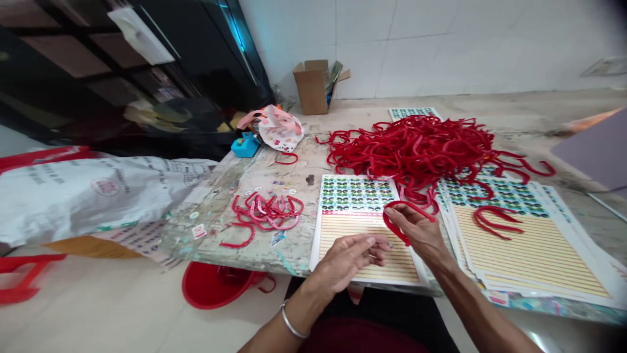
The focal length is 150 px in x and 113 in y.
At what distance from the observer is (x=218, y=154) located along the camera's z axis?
0.932 m

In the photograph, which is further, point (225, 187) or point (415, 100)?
point (415, 100)

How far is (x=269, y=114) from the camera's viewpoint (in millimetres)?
649

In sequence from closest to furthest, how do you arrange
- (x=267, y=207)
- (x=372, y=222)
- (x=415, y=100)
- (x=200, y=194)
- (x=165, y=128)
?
(x=372, y=222)
(x=267, y=207)
(x=200, y=194)
(x=165, y=128)
(x=415, y=100)

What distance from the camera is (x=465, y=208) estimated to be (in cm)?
40.3

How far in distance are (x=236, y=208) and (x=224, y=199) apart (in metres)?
0.078

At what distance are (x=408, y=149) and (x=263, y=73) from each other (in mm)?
1001

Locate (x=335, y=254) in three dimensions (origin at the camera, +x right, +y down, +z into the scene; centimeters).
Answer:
(2.9, 16.2, 23.8)

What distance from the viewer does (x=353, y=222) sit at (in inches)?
15.18

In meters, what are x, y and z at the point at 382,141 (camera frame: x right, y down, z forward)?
(0.202, -0.140, 0.474)

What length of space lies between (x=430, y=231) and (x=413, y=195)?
20.7 centimetres

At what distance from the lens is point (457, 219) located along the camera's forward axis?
15.11 inches

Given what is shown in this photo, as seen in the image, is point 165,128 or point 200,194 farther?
point 165,128

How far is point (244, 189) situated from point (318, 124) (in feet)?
1.907

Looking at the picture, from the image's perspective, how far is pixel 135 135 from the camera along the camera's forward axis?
102.3 centimetres

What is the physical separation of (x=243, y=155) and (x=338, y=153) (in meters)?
0.391

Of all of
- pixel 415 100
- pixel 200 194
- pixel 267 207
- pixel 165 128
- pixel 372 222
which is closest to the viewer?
pixel 372 222

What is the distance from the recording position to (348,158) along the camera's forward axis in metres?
0.530

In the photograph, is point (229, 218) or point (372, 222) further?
point (229, 218)

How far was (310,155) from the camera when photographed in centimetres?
62.7

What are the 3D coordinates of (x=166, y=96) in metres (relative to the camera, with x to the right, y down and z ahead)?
(-2.753, -1.904, 2.808)

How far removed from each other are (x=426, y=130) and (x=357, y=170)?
29.1cm

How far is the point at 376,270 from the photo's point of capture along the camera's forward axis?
31.2 cm
